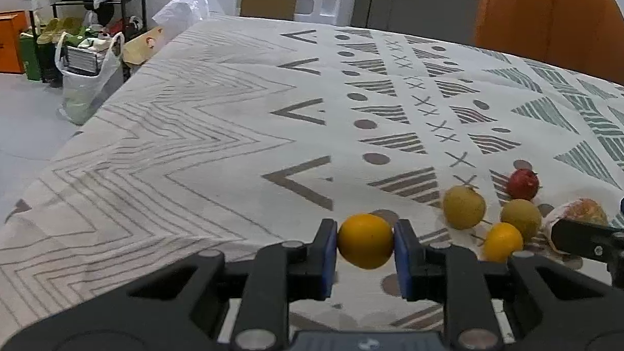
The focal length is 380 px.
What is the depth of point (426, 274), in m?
0.098
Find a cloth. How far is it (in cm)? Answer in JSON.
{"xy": [256, 130], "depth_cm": 27.1}
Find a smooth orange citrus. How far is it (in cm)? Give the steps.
Location: (364, 236)
Edges: (365, 213), (365, 268)
Span in the image = 268 − 213 = 55 px
Physical span ≈ 2.1 cm
Depth = focal length × physical span ÷ span in the image = 380 × 2.1 ÷ 55 = 14.5 cm
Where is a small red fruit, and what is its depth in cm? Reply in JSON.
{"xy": [523, 185], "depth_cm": 25.6}
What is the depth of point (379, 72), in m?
0.386
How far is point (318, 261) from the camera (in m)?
0.102
